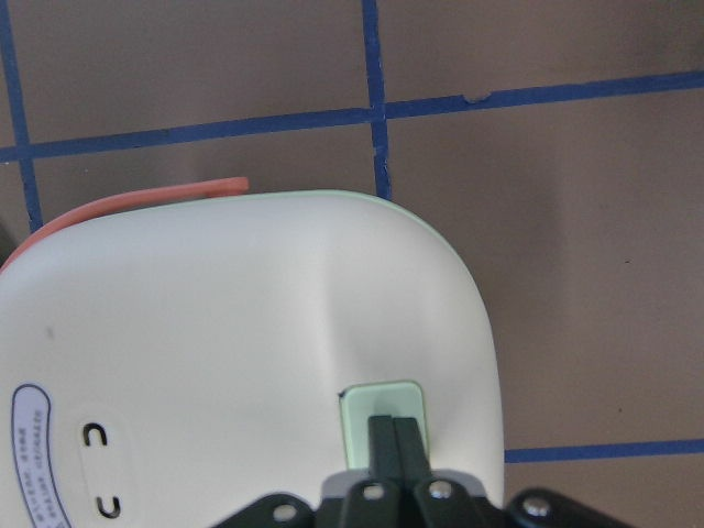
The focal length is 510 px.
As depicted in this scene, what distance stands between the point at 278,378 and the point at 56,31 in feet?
0.979

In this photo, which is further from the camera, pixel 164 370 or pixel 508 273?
pixel 508 273

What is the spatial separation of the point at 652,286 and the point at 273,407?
0.267m

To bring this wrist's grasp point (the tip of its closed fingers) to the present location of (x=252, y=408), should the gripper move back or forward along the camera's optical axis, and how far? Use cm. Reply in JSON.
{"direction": "forward", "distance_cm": 2.0}

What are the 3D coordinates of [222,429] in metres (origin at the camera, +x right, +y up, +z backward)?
(-0.049, -0.060, -0.182)

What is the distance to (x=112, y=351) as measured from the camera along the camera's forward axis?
187mm

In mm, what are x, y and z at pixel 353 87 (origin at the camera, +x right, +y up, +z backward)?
(-3, 110, -323)

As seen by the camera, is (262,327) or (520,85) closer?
(262,327)

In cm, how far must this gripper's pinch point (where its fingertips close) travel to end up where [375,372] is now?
2.6

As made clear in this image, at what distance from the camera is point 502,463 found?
7.12 inches

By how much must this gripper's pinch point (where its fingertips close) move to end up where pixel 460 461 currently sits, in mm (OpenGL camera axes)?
(24, -8, -12)

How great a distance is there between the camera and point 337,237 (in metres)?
0.176

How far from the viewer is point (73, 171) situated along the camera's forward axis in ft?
1.131

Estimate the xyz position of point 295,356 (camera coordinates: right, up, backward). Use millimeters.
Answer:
(-22, -33, -176)

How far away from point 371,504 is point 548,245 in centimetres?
25.6

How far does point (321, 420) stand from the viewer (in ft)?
0.572

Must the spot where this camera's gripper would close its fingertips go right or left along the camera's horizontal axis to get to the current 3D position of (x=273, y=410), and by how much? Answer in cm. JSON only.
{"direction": "left", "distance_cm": 4.1}

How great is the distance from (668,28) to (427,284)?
255 mm

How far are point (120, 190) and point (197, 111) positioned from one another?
0.250 feet

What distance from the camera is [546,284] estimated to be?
33.1 cm

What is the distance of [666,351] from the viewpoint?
33.2cm

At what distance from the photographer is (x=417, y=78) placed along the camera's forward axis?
12.56 inches

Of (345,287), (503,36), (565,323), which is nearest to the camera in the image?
(345,287)

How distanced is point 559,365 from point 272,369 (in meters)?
0.231

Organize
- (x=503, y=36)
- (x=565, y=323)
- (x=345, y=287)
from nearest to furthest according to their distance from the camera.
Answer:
1. (x=345, y=287)
2. (x=503, y=36)
3. (x=565, y=323)

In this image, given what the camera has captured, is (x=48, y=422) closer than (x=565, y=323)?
Yes

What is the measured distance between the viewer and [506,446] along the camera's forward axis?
35.0 centimetres
